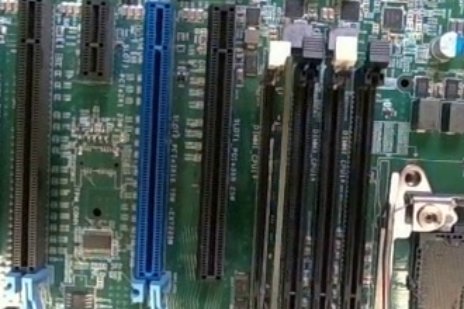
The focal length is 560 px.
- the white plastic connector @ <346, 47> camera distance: 16.7 centimeters
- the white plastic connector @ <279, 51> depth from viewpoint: 16.6 centimeters
